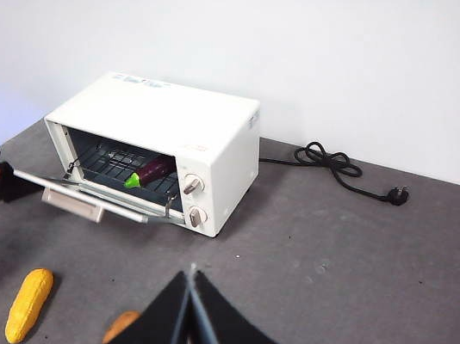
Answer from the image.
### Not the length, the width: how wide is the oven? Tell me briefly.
About 16.9 inches, judging by the image.

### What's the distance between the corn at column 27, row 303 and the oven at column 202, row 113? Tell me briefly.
Roughly 17.2 inches in a straight line.

